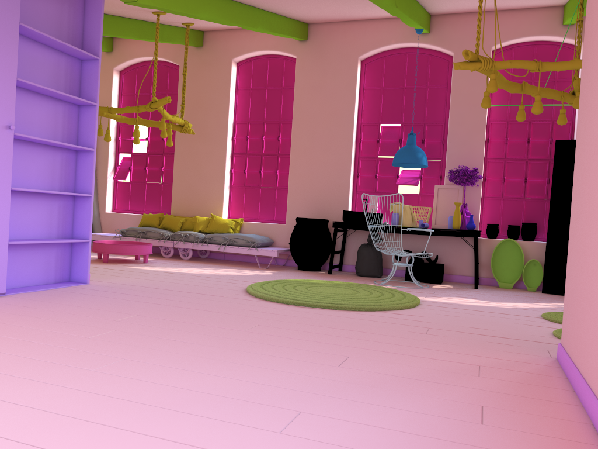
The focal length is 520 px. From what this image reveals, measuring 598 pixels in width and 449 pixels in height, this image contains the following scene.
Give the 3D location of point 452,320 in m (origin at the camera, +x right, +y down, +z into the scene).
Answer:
(1.39, 0.81, 4.67)

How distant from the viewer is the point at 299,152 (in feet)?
29.0

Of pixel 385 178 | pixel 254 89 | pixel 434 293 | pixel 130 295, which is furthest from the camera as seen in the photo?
pixel 254 89

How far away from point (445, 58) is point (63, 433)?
25.9 feet

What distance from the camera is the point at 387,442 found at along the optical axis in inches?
77.4

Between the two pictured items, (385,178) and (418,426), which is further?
(385,178)

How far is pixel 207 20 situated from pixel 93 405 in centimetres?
491

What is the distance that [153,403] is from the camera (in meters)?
2.22

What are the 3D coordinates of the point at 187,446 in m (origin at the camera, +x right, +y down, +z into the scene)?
(-0.39, 0.76, 1.83)

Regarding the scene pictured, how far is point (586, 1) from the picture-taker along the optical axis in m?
5.56

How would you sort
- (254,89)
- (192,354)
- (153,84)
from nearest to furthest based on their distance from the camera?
(192,354)
(153,84)
(254,89)

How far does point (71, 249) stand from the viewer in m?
5.46

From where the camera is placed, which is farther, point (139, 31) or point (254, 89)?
point (254, 89)

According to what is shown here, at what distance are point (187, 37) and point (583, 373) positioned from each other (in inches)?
298

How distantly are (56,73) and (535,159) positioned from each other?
258 inches

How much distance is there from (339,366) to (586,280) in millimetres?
1406

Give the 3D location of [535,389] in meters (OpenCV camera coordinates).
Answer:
(1.25, 0.84, 2.75)

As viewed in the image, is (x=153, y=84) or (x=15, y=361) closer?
(x=15, y=361)

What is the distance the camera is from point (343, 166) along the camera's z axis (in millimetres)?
8584

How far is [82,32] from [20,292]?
108 inches

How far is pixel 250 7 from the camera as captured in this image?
6.70 metres

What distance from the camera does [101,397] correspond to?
225cm

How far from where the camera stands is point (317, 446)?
6.20 ft
